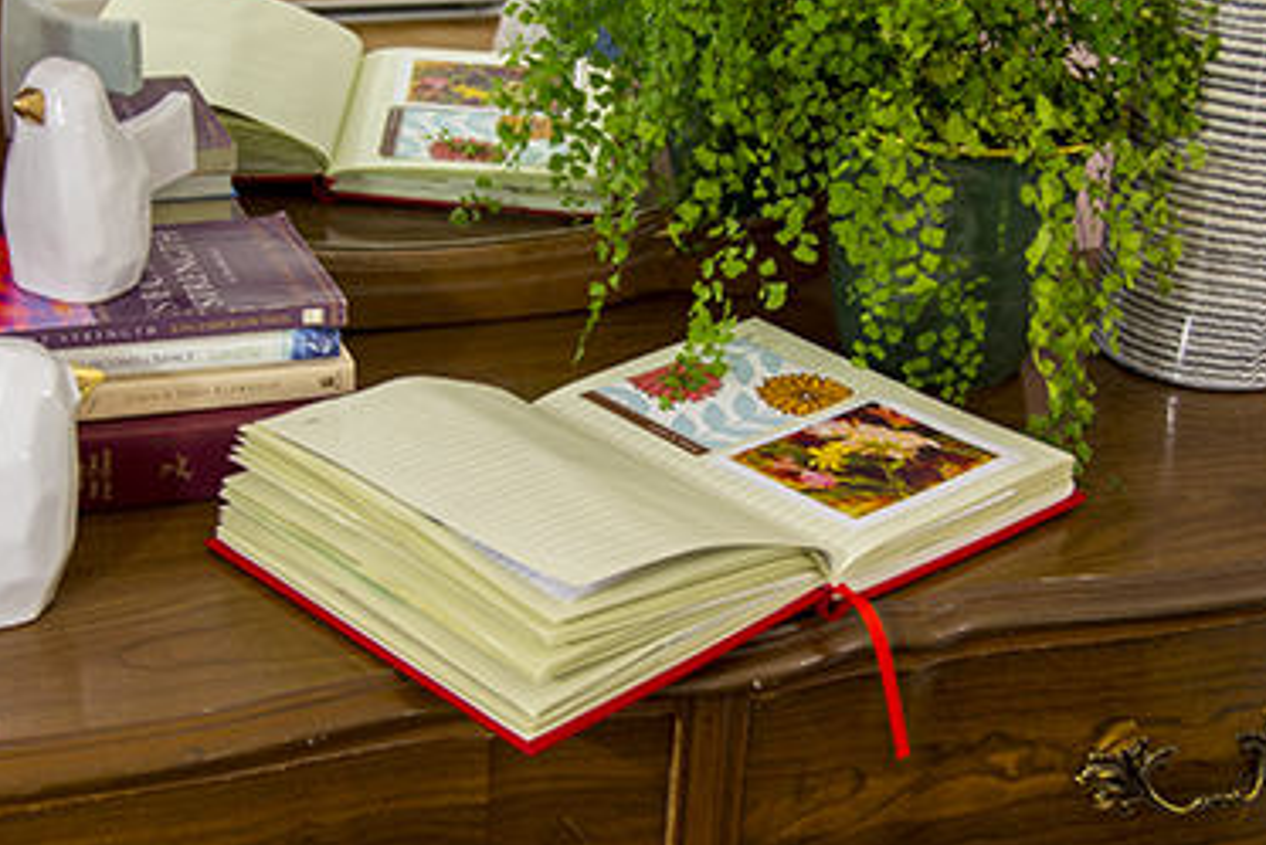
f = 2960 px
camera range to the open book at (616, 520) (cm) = 136.9
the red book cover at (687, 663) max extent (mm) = 416
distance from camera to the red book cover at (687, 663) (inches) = 53.9
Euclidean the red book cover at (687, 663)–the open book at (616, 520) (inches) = 2.9
